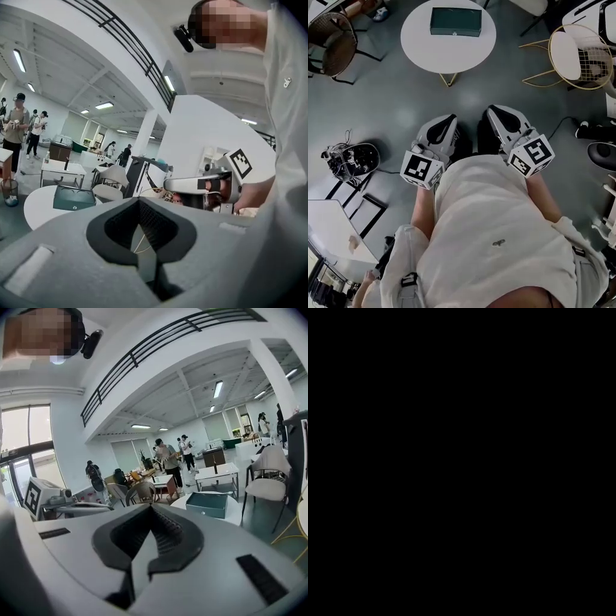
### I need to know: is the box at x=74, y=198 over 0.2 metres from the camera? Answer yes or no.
Yes.

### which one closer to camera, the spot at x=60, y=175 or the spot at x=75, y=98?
spot at x=60, y=175

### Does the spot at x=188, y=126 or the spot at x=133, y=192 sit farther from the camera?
spot at x=188, y=126

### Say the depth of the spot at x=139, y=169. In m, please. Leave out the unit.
1.58

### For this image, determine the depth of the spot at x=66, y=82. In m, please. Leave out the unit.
1.68

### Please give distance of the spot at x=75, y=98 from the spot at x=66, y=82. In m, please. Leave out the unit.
0.99

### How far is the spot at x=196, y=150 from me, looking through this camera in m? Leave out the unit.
2.51

